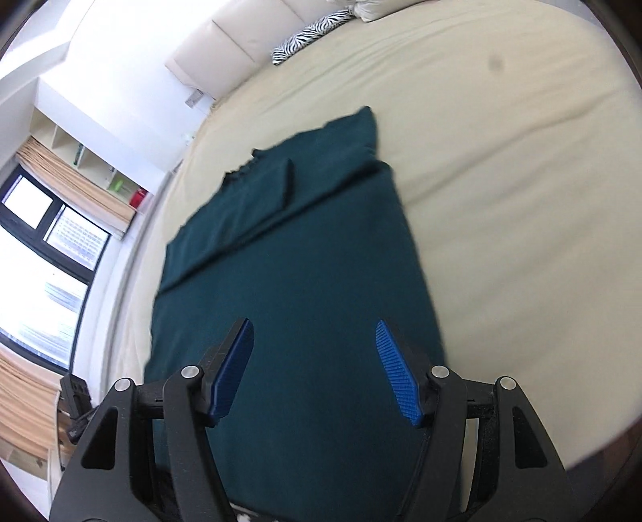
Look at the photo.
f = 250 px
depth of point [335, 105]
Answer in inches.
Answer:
16.1
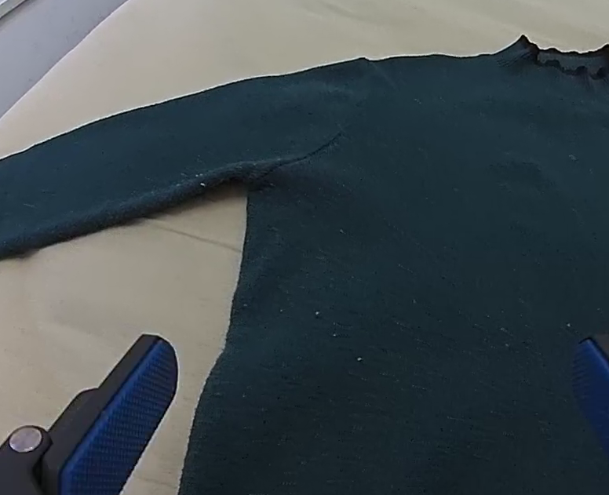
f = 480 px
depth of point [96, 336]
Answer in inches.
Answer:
8.0
